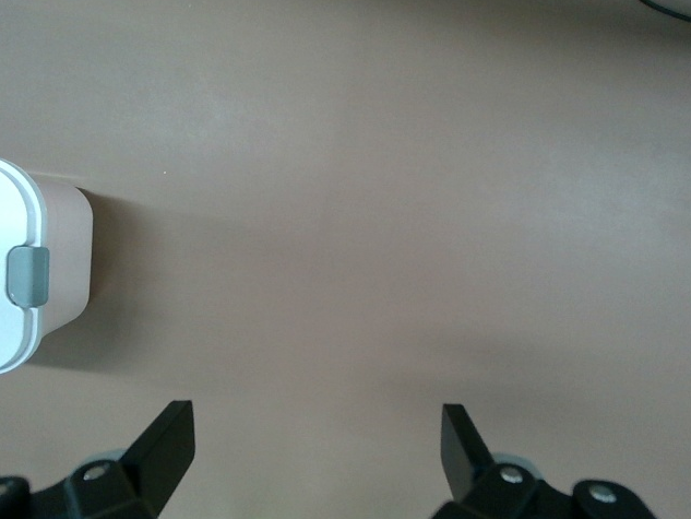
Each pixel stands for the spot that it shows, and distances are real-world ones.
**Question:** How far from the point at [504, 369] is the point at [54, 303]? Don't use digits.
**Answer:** sixty centimetres

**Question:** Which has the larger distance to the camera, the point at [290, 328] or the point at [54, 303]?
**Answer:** the point at [290, 328]

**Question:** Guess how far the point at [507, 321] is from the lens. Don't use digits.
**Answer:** sixty centimetres

